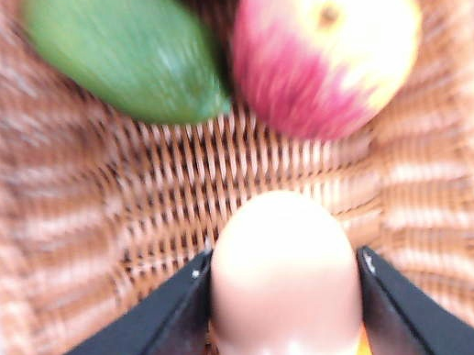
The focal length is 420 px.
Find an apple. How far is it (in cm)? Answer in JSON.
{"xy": [328, 38], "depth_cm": 14.1}
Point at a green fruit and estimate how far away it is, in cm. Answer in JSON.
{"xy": [123, 48], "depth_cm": 15.1}
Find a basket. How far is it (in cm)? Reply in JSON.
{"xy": [424, 216], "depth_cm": 19.2}
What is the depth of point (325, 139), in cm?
17.5
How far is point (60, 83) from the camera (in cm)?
18.1
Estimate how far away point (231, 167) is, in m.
0.207
